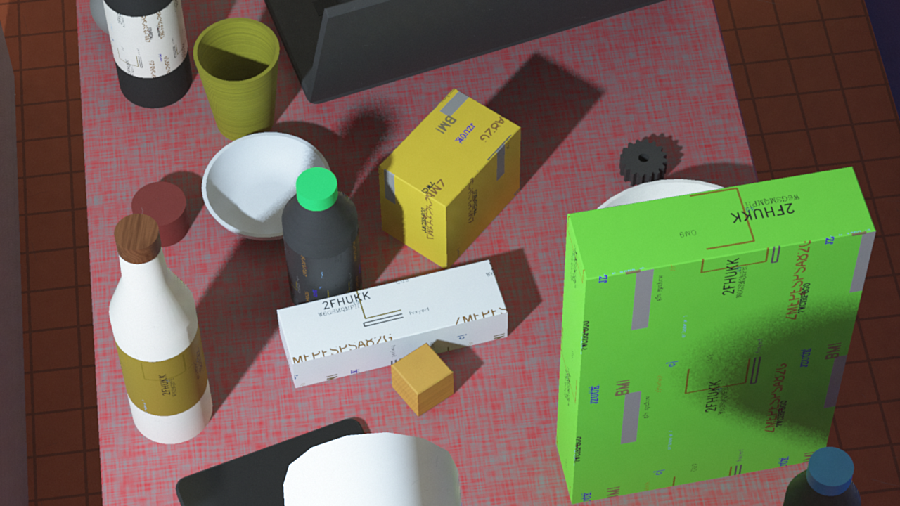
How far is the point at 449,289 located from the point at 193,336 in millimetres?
219

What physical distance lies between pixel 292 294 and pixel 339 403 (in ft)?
0.321

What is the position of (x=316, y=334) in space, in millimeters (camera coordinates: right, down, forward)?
(-99, 61, 1817)

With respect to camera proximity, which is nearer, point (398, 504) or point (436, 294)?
point (398, 504)

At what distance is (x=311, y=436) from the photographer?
70.82 inches

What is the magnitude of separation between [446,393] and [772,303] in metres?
0.315

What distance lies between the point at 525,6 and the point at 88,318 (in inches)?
36.56

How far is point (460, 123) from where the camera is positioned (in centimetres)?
186.6

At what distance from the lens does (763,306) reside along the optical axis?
5.249ft

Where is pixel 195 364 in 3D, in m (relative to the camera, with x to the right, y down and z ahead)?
(-0.182, 0.080, 1.744)

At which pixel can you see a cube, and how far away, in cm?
(422, 379), 179.7 cm

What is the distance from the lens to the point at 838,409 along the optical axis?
261.0 centimetres

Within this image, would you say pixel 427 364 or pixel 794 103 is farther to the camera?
pixel 794 103

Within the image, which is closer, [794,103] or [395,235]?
[395,235]

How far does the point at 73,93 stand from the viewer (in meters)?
2.866

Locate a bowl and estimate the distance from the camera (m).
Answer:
(256, 182), 1.937 m

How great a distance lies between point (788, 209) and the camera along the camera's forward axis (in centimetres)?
156.0

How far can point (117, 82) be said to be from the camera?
78.78 inches

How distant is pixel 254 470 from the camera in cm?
178.3
